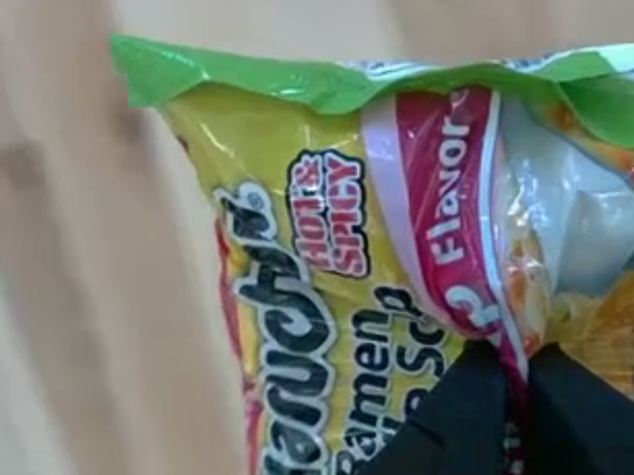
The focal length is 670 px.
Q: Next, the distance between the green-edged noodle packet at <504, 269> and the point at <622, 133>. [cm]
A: 2.6 cm.
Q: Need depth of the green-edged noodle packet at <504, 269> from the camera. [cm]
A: 9.3 cm.
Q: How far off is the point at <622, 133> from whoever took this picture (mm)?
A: 91 mm.
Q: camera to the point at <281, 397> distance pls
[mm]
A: 125 mm.
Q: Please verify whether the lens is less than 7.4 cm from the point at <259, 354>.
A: Nope.
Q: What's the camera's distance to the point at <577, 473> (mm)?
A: 67 mm.
